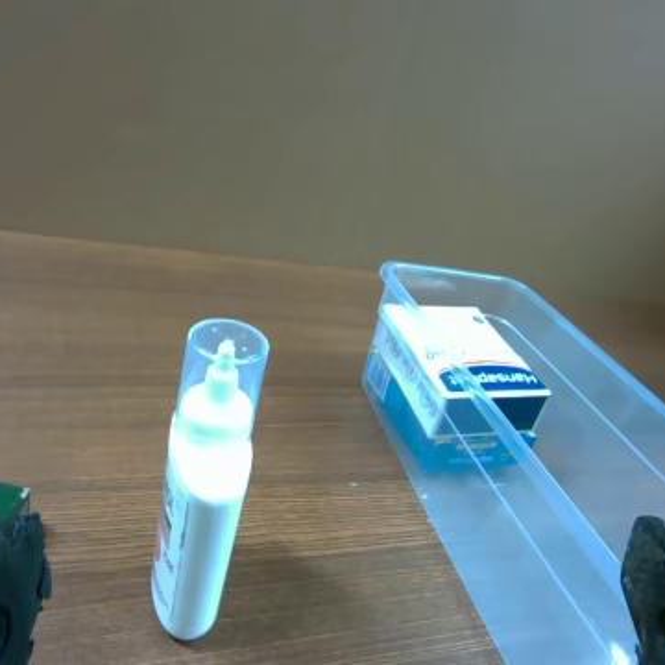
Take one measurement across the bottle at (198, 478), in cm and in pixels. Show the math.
Real span ≈ 3.1 cm
Endpoints: (164, 473), (246, 486)
Apparent span = √((246 - 164)² + (486 - 473)²) = 83 px
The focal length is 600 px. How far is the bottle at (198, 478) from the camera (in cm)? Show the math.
Depth = focal length × real span / apparent span = 600 × 3.1 / 83 = 22.4 cm
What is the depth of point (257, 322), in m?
0.52
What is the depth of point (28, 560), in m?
0.09
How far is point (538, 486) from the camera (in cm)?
26.3
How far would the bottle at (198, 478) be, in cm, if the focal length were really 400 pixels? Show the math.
Depth = focal length × real span / apparent span = 400 × 3.1 / 83 = 14.9 cm
